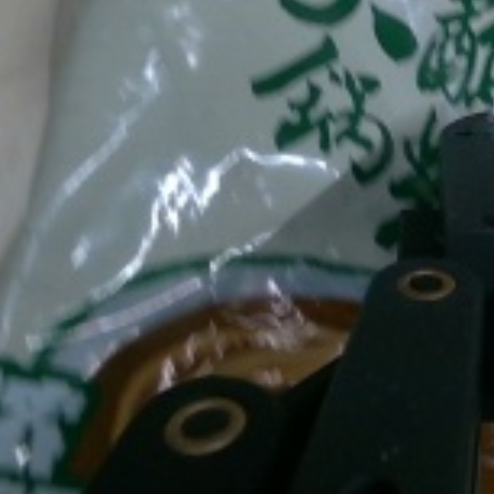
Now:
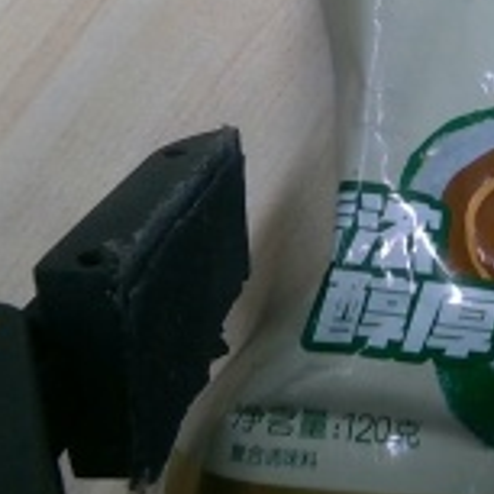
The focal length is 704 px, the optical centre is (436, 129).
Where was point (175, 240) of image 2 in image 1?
on the gripper
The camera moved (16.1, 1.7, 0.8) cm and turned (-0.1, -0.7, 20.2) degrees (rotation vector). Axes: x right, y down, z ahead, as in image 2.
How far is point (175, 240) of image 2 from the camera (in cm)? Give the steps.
In image 1: it moves with the camera, so can't triangulate
Estimated depth ≈ 7.1 cm
